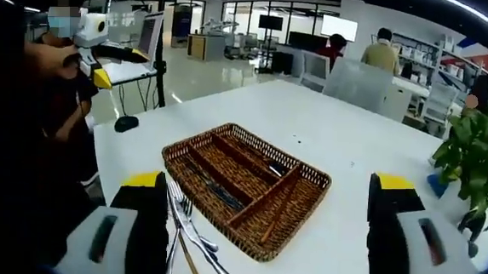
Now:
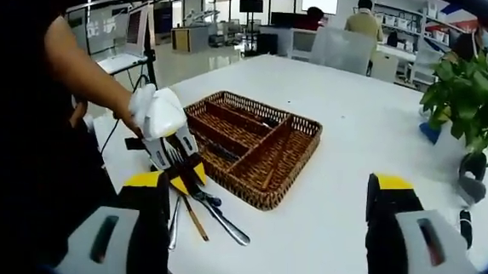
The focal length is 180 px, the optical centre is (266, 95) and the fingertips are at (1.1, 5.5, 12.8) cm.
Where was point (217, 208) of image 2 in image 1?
[213, 254]
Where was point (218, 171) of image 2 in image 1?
[218, 220]
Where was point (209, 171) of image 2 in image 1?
[209, 217]
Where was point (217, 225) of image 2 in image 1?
[211, 270]
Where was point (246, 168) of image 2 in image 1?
[247, 216]
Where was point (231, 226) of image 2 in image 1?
[225, 273]
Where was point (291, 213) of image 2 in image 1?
[290, 266]
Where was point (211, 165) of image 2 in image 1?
[211, 213]
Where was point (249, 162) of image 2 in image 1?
[251, 212]
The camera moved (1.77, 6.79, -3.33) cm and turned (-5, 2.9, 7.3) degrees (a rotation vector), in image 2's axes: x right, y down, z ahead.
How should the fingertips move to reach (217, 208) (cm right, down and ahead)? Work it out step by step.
Match in image 1: (213, 254)
Lens distortion: too large to triangulate
Estimated depth ≈ 25.7 cm
Right of the camera ≈ -8.3 cm
Down from the camera ≈ 19.6 cm
Offset = (right, down, depth) − fingertips = (-8.3, 19.6, 25.7) − (1.1, 5.5, 12.8) = (-9.4, 14.1, 12.9) cm
If I closed now, would that point be between the fingertips? no
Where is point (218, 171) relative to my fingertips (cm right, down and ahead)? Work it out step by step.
Match in image 1: (218, 220)
Lens distortion: too large to triangulate
Estimated depth ≈ 29.9 cm
Right of the camera ≈ -8.7 cm
Down from the camera ≈ 14.0 cm
Offset = (right, down, depth) − fingertips = (-8.7, 14.0, 29.9) − (1.1, 5.5, 12.8) = (-9.8, 8.5, 17.1) cm
If I closed now, would that point be between the fingertips? no
